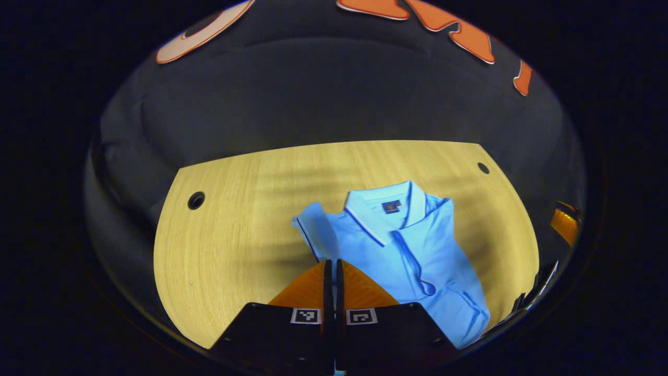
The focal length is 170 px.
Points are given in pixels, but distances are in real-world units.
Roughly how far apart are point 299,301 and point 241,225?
9.99 inches

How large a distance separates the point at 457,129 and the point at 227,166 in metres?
0.667

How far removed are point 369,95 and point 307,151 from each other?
8.22 inches

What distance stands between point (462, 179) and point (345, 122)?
347 millimetres

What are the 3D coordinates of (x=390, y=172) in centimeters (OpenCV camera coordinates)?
(12.7, -5.0, 35.8)

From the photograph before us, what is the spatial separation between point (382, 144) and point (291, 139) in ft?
0.768

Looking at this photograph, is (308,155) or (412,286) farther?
(308,155)

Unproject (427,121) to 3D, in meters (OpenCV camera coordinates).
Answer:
(0.242, -0.208, 0.348)

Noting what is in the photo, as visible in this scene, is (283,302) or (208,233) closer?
(283,302)

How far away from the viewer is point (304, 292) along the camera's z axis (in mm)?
89

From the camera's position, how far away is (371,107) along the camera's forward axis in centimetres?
30.8

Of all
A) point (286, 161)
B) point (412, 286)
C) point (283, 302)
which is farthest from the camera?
point (286, 161)

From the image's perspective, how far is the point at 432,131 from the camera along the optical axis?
1.262ft

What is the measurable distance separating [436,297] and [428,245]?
0.113 meters

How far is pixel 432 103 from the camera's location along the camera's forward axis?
0.292m

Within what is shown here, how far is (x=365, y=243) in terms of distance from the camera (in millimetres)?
260

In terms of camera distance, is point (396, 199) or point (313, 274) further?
point (396, 199)

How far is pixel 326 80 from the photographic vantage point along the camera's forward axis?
23.3cm

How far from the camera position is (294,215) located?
294 millimetres

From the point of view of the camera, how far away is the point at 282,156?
0.387 metres

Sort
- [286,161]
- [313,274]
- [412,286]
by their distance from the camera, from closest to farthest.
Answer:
[313,274] → [412,286] → [286,161]

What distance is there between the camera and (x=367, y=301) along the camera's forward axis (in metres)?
0.078

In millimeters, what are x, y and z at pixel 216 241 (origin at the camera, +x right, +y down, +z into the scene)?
(-231, 109, 256)
